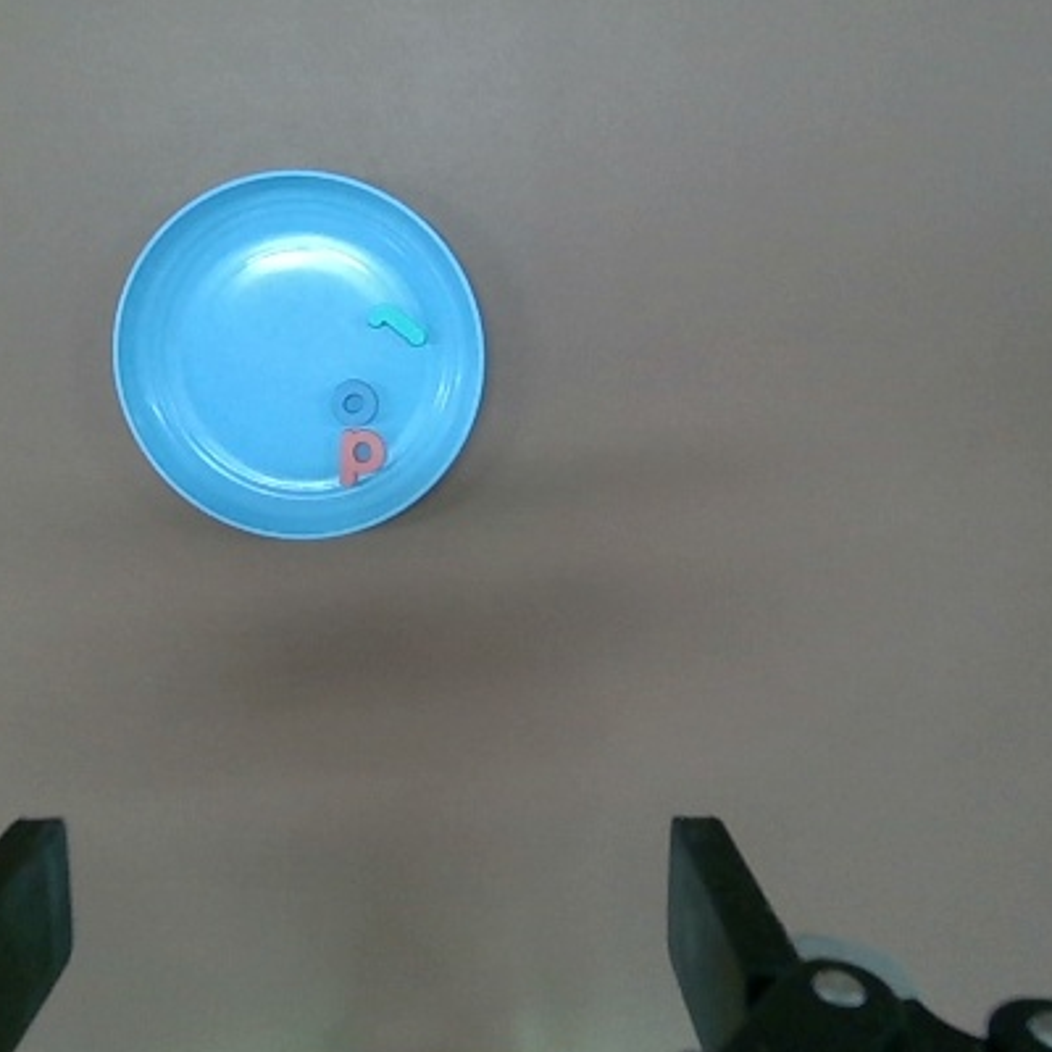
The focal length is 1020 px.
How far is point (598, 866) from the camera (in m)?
0.630
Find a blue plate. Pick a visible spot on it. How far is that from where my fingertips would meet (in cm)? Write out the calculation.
Where the fingertips would meet: pixel (372, 838), depth ~ 16.4 cm
Blue plate: pixel (298, 330), depth ~ 56.1 cm
Ahead = object depth - fingertip depth = 56.1 - 16.4 = 39.7 cm
Right of the fingertips ~ -6.6 cm
Down from the fingertips ~ -13.0 cm
Straight-line distance = sqrt(ahead**2 + right**2 + down**2) = sqrt(39.7**2 + (-6.6)**2 + (-13.0)**2) = 42.3 cm
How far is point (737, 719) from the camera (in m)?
0.615
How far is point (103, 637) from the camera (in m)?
0.595
